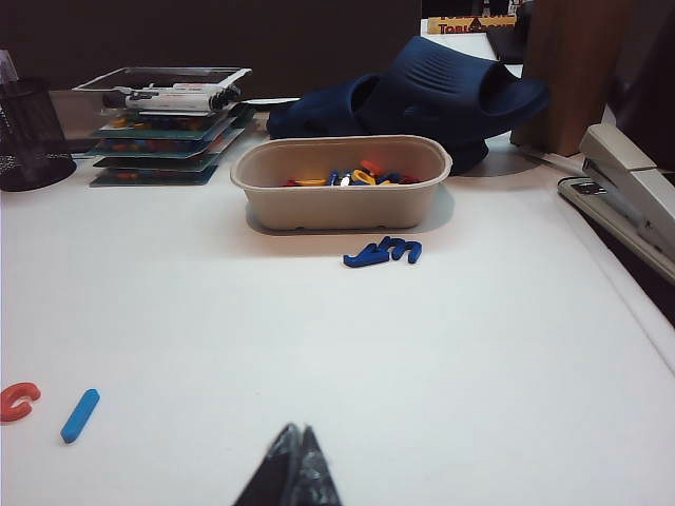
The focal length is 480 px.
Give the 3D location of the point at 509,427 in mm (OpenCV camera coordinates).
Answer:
(86, 91, 249)

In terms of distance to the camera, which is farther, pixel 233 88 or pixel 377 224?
pixel 233 88

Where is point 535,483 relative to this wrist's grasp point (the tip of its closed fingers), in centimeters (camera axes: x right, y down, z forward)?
(9.8, 7.0, 12.8)

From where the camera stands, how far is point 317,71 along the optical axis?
26.11 inches

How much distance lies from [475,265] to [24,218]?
0.425m

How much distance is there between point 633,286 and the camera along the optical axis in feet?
1.110

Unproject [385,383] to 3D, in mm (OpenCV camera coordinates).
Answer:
(24, 76, 277)

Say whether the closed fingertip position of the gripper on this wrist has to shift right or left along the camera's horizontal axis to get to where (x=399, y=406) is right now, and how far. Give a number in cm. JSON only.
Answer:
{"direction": "right", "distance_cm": 3.9}

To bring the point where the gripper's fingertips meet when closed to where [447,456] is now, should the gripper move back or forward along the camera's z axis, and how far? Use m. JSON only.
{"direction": "forward", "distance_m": 0.141}

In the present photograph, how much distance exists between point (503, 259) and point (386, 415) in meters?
0.174

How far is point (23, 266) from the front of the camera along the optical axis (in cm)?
40.0

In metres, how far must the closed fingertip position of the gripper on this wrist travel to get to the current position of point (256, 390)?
0.191

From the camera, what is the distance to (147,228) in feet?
1.452

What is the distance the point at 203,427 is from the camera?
258 millimetres

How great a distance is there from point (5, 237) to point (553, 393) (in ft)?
1.537

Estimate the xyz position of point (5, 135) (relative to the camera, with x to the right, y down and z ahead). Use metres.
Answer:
(-0.353, -0.122, 0.502)

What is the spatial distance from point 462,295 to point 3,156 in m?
0.497

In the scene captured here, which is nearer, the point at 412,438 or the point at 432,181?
the point at 412,438

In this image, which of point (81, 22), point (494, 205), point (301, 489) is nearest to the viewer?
point (301, 489)

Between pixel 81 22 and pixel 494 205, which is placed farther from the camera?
pixel 81 22

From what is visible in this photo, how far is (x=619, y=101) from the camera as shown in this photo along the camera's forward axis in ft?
1.729

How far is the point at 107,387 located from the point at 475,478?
211 millimetres

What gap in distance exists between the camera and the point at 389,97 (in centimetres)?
48.3

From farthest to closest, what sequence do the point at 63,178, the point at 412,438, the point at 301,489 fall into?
the point at 63,178 → the point at 412,438 → the point at 301,489

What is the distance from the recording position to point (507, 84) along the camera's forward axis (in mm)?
490

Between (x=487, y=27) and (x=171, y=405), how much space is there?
3.285ft

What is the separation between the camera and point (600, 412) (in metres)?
0.253
